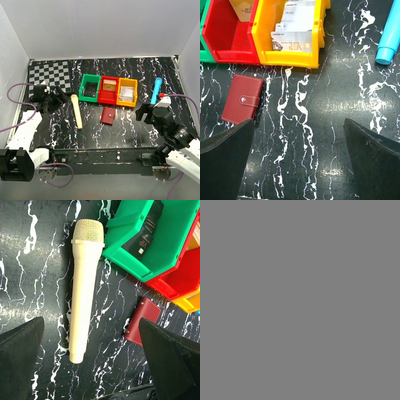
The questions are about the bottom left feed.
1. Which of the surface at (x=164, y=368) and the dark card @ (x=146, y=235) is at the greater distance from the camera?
dark card @ (x=146, y=235)
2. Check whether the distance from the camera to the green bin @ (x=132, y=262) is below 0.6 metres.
Yes.
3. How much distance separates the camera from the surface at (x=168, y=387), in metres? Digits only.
0.094
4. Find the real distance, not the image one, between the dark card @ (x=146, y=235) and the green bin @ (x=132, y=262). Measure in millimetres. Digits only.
77
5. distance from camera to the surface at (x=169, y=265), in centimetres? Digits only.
29.3
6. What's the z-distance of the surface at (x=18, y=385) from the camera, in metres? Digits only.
0.095
